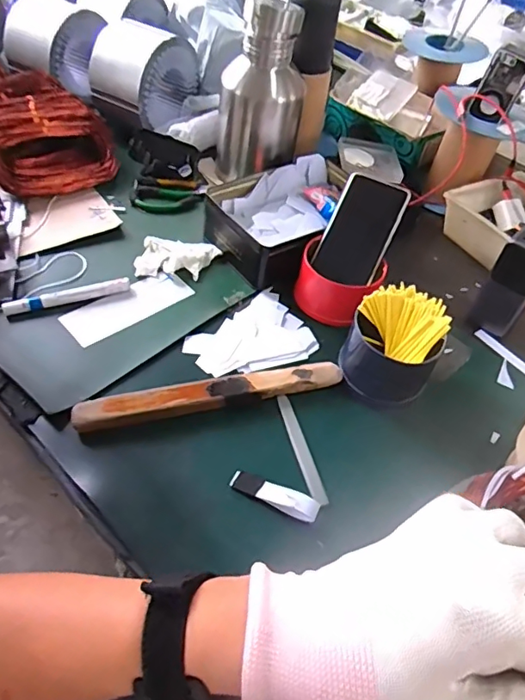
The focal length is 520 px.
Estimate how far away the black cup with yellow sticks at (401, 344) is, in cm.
56.8
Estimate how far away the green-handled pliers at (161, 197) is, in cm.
75.5
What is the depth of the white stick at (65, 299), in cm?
60.3
